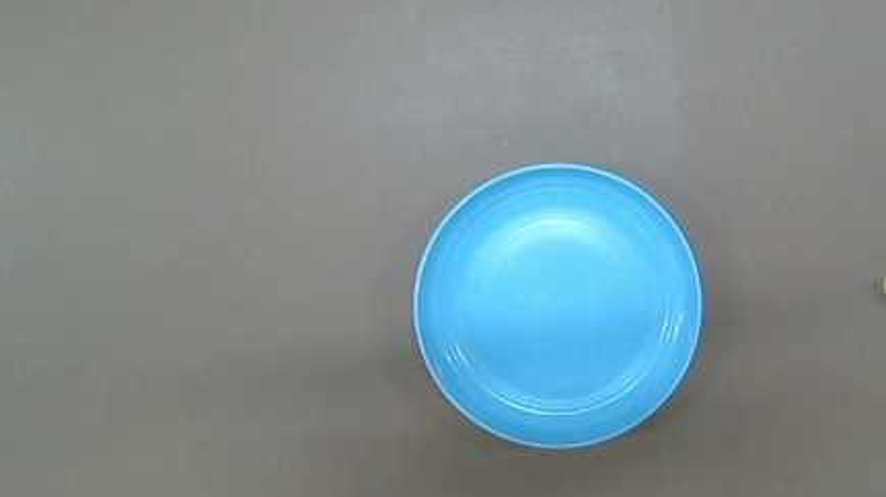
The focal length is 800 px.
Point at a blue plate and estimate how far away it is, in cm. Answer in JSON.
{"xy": [558, 288], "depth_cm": 56.4}
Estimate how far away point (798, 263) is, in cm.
56.8
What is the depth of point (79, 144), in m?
0.564
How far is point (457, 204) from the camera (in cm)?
54.2
